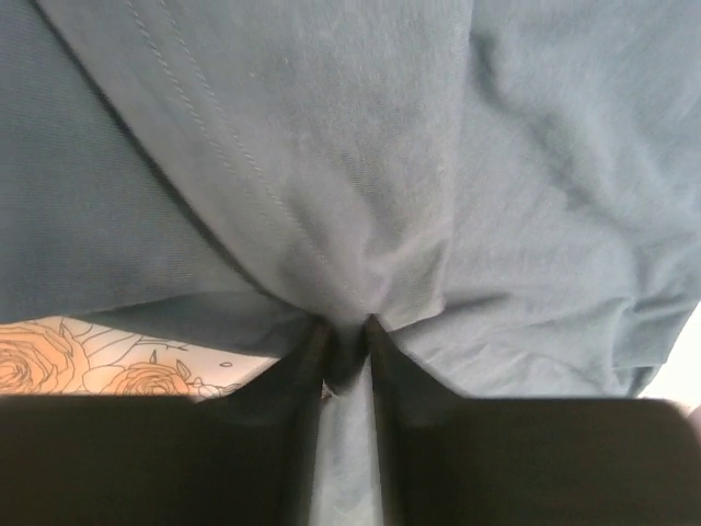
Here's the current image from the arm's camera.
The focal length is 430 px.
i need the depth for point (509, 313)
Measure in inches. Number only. 7.8
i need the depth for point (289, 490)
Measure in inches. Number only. 2.6
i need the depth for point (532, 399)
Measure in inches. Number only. 1.3
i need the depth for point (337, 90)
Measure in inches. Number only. 4.6
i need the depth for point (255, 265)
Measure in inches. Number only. 5.2
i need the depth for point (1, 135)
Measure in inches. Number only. 3.6
